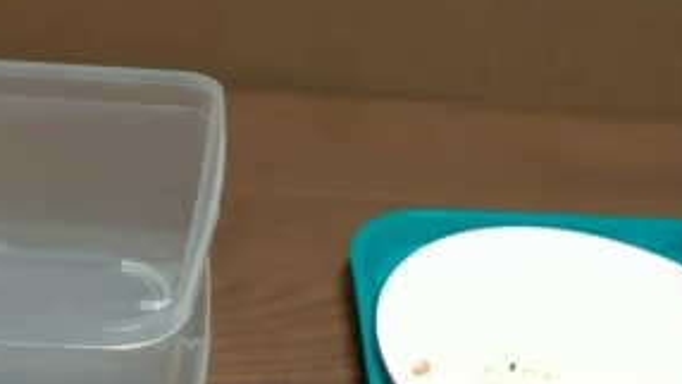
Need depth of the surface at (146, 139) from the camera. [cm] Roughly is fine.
About 36 cm from the camera.

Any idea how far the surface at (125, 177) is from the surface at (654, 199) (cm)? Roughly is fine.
That's roughly 34 cm.

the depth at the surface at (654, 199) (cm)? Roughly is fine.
The surface at (654, 199) sits about 52 cm away.

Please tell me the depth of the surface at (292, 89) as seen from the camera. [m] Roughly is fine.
The surface at (292, 89) sits about 0.61 m away.

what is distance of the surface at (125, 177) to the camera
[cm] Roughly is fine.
About 38 cm.

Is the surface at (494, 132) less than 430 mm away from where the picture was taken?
no

